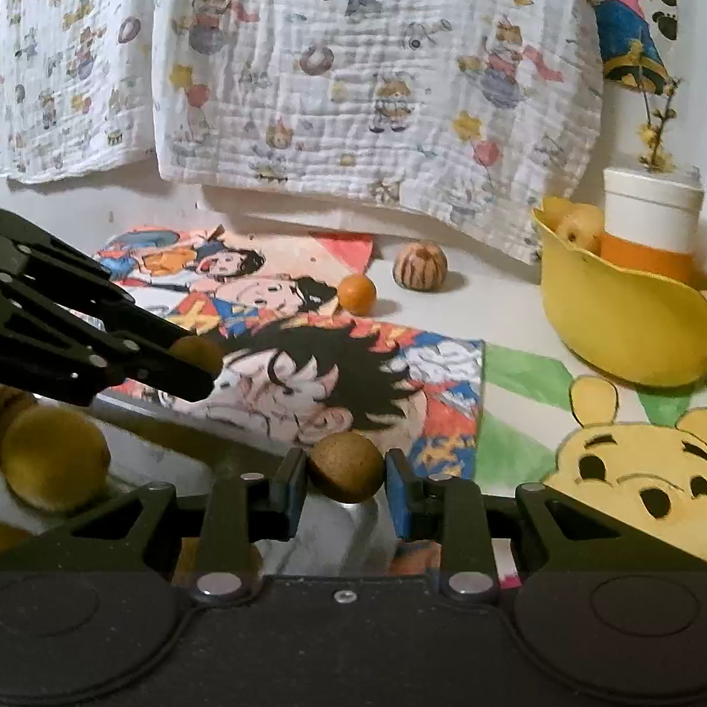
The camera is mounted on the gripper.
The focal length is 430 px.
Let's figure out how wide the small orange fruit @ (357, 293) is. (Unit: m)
0.033 m
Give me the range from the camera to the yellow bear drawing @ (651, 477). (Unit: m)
0.204 m
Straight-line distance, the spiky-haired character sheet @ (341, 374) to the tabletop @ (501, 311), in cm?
17.7 cm
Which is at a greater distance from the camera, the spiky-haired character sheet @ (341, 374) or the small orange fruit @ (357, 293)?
the small orange fruit
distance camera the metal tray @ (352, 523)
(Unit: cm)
18.5 cm
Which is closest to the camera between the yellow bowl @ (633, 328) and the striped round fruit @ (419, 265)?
the yellow bowl
